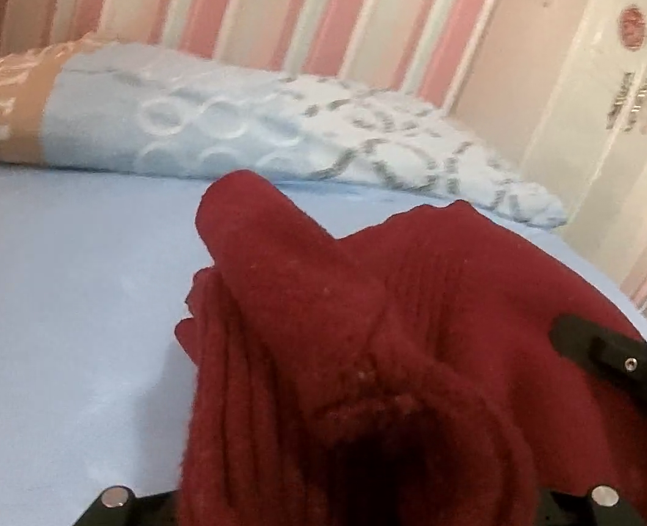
Looking at this photo, what's the depth of point (87, 228)?
16.7 inches
Tell me how far into the scene point (53, 198) sits, measured from the camera.
18.1 inches
Check which of point (451, 35) and point (171, 206) is farther from the camera.
Point (451, 35)
Report the depth value at point (279, 148).
24.8 inches
What is the distance between the camera and point (584, 175)?
49.3 inches
Give the depth of point (220, 161) relative to the camera.
23.9 inches
